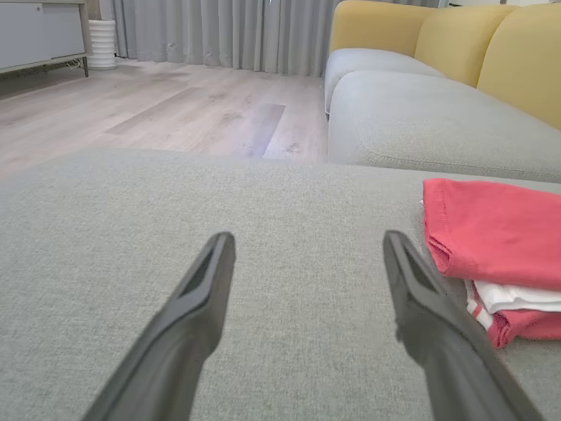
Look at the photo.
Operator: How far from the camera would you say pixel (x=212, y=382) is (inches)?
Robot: It's about 7.8 inches away.
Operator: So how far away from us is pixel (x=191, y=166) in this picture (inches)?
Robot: Depth: 17.6 inches.
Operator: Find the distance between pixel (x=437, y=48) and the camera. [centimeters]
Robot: I'd say 207.6 centimeters.
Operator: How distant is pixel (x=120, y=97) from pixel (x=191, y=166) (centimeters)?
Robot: The distance is about 211.7 centimeters.
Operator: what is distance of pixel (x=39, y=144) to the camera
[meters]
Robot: Approximately 1.530 meters.
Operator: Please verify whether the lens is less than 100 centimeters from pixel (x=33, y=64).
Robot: no
